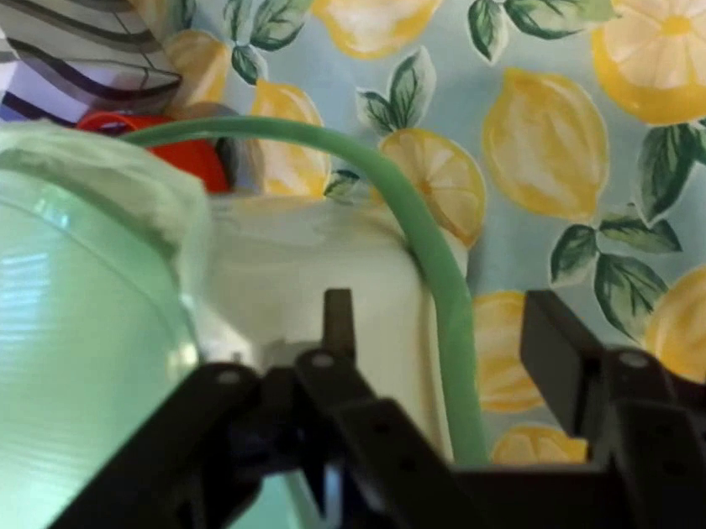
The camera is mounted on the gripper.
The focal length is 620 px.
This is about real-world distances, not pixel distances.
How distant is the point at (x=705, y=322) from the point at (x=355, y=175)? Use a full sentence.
From the point at (x=355, y=175) to the point at (x=705, y=322) it is 20.4 cm.
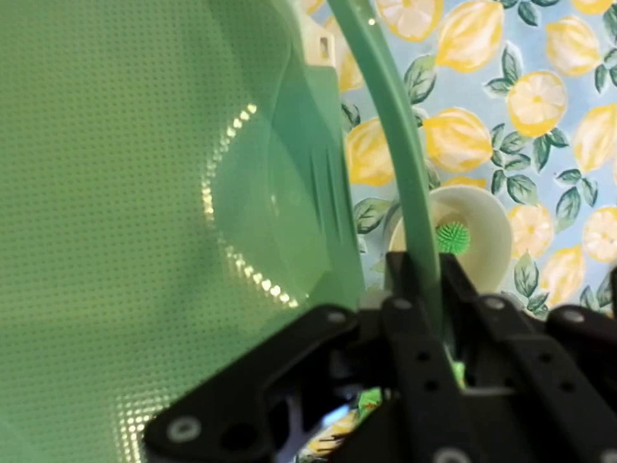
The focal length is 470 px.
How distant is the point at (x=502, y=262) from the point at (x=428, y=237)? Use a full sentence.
From the point at (x=428, y=237) to the point at (x=502, y=262) it is 40.8 cm.
